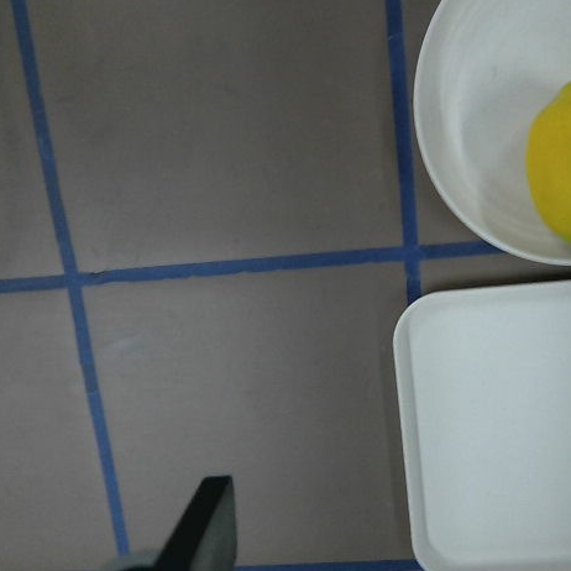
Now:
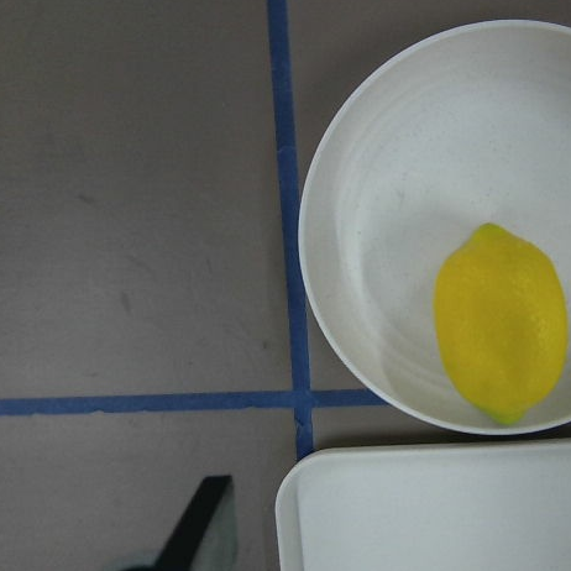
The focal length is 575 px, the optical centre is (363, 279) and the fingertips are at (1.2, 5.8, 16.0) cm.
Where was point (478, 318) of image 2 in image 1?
[570, 153]
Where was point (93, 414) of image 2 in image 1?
[239, 274]
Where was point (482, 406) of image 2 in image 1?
[570, 234]
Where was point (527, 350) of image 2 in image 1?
out of view
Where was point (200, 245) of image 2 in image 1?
[325, 123]
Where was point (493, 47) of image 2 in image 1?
out of view
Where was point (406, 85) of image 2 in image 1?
out of view
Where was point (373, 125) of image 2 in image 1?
[471, 7]
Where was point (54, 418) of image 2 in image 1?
[208, 279]
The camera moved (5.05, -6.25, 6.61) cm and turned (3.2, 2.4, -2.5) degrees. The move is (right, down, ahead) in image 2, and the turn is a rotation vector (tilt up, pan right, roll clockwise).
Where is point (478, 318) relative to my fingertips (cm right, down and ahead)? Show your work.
In image 1: (570, 153)
Lens distortion: small
Without the rotation = (570, 153) rotated by (-3.2, -2.4, 2.5) degrees = (546, 196)
Shift in y = 196 - 318 = -122 px
Pixels from centre = 196 - 279 = -83 px
Depth = (focal length · move down - pixels from centre · move ahead) / shift = (575 · (-6.25) - (-83) · 6.61) / (-122) = (-3593.75 - (-548.63)) / (-122) = -3045.12 / (-122) = 25.0 cm
Right of the camera = (x - centre x) · depth / focal length = (478 - 363) · 25.0 / 575 = 5.0 cm
Down from the camera = (y - centre y) · depth / focal length = (318 - 279) · 25.0 / 575 = 1.7 cm
Offset = (right, down, depth) - fingertips = (5.0, 1.7, 25.0) - (1.2, 5.8, 16.0) = (3.8, -4.1, 9.0) cm
Between the fingers? no
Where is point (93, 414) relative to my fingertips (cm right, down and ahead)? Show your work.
In image 1: (239, 274)
Lens distortion: small
Without the rotation = (239, 274) rotated by (-3.2, -2.4, 2.5) degrees = (213, 300)
Shift in x = 213 - 93 = 120 px
Pixels from centre = 213 - 363 = -150 px
Depth = (focal length · move right - pixels from centre · move ahead) / shift = (575 · 5.05 - (-150) · 6.61) / 120 = (2903.75 - (-991.5)) / 120 = 3895.25 / 120 = 32.5 cm
Right of the camera = (x - centre x) · depth / focal length = (93 - 363) · 32.5 / 575 = -15.3 cm
Down from the camera = (y - centre y) · depth / focal length = (414 - 279) · 32.5 / 575 = 7.6 cm
Offset = (right, down, depth) - fingertips = (-15.3, 7.6, 32.5) - (1.2, 5.8, 16.0) = (-16.5, 1.8, 16.5) cm
Between the fingers? no
